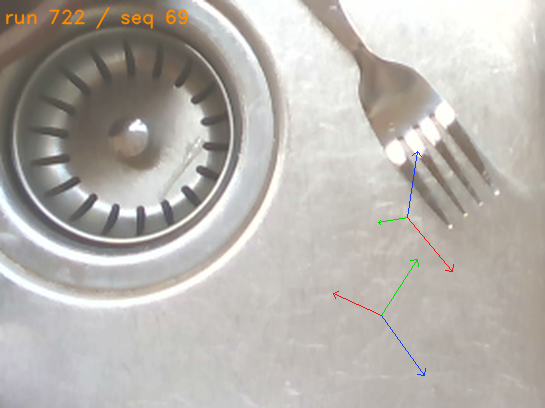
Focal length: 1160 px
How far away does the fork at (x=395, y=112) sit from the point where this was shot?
41.0 cm
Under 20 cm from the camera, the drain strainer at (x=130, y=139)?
no
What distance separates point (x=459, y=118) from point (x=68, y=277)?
14.9 cm
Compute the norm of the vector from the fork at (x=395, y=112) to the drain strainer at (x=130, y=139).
9.9 cm
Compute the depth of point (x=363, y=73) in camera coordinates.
41.1 cm
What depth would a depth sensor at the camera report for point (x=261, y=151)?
42.1 cm
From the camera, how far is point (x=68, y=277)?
42.6 cm
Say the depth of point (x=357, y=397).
41.5 cm
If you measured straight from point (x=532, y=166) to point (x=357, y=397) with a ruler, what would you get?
10.2 cm
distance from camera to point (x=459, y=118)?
41.0 cm
